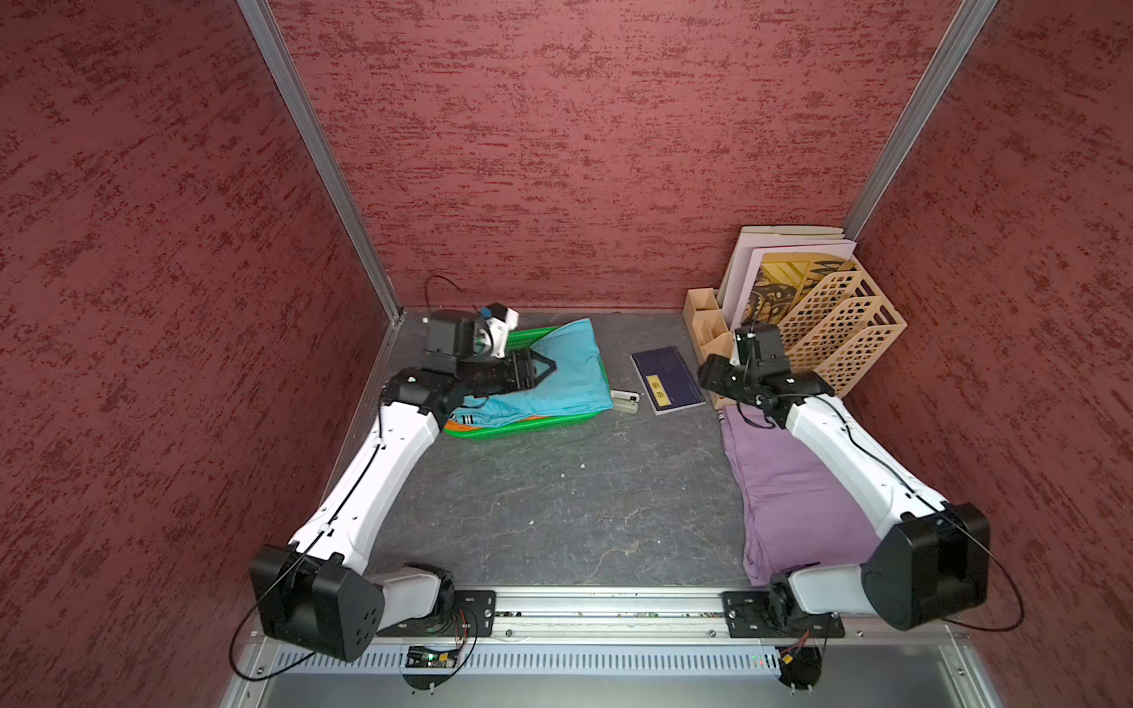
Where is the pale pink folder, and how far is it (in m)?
(756, 242), 0.994 m
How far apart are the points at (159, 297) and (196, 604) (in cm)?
44.6
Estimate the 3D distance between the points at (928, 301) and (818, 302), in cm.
21.1
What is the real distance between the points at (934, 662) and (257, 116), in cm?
149.0
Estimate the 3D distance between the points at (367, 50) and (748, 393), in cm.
89.2
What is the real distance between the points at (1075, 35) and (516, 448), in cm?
111.4
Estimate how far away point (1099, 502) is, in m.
0.56
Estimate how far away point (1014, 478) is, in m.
0.66
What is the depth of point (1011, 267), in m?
0.67
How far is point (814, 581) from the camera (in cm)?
60.5
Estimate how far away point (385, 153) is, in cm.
91.1
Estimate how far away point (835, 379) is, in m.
0.97
